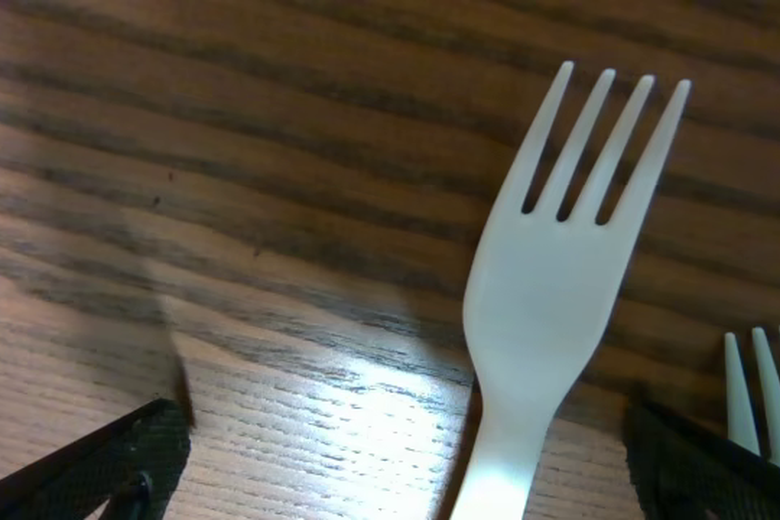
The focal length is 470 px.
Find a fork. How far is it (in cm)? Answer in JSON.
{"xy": [549, 266], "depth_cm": 8.2}
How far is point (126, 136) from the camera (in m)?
0.080
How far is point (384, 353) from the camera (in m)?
0.093
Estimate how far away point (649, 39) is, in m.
0.072
